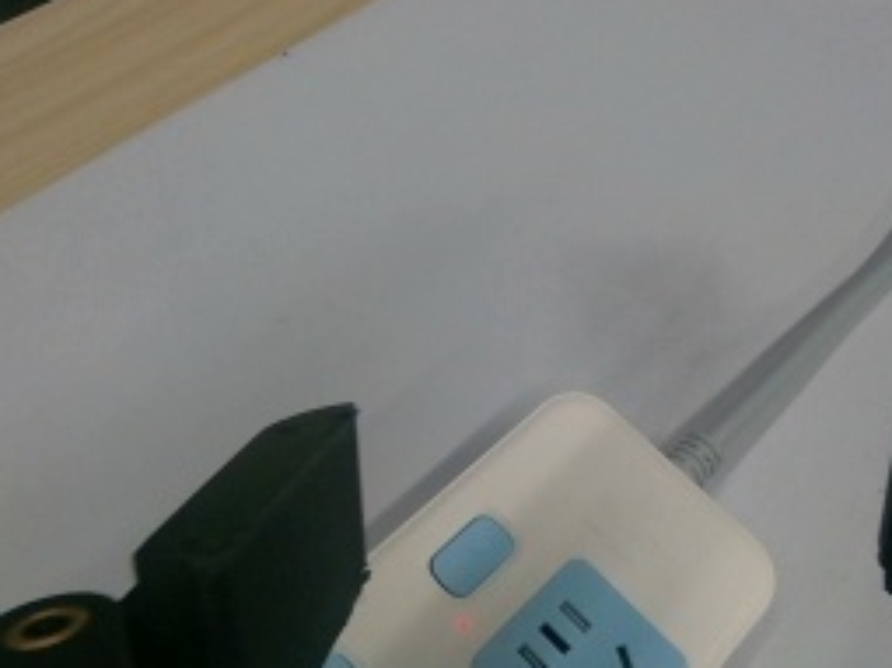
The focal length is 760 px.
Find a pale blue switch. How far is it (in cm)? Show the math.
Pixel: (477, 550)
Opposite edges: (442, 585), (501, 526)
Size in pixels = sqrt((501 - 442)^2 + (585 - 526)^2) = 83 px
Actual size: about 1.8 cm
Distance from the camera = focal length * actual size / size in pixels = 760 * 1.8 / 83 = 16.5 cm
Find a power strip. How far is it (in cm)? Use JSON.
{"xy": [568, 596], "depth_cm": 16.4}
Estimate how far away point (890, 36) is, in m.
0.315
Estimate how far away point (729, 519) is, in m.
0.178
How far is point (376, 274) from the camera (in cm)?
22.9
